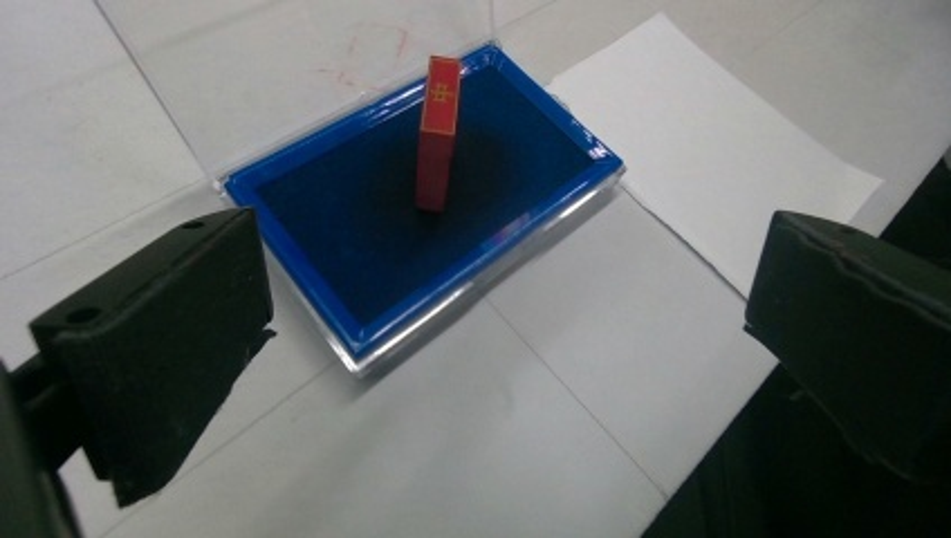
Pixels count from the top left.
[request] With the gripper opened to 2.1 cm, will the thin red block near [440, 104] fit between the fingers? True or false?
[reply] True
